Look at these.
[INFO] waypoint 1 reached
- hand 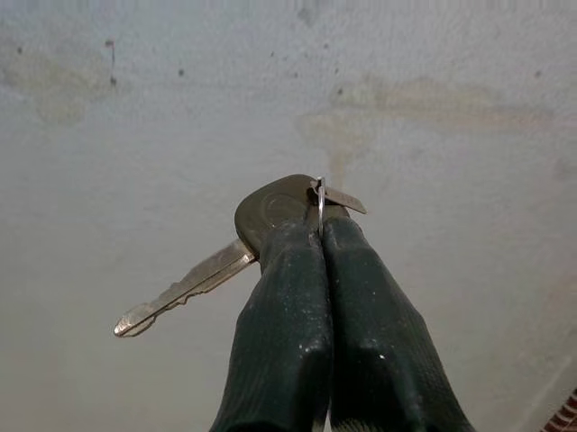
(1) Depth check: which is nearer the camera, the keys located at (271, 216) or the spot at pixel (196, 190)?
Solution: the keys located at (271, 216)
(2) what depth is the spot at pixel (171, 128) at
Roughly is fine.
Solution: ~29cm
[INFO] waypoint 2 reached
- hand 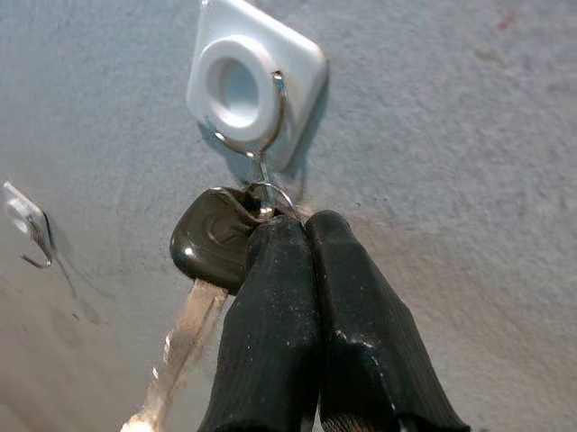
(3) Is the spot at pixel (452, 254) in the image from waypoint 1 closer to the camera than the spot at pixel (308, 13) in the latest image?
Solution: no
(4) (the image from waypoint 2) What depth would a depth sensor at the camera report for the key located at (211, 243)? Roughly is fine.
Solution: ~11cm
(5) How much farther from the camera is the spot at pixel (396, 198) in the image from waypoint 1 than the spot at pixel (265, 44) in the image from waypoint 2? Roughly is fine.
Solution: 21cm
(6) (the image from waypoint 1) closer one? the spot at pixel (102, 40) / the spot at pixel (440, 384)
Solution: the spot at pixel (440, 384)
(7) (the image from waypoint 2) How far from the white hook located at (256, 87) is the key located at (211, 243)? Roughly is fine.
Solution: ~5cm
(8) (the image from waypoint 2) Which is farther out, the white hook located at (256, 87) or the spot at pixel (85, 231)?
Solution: the spot at pixel (85, 231)
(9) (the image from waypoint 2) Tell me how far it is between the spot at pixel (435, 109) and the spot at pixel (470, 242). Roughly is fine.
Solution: ~4cm
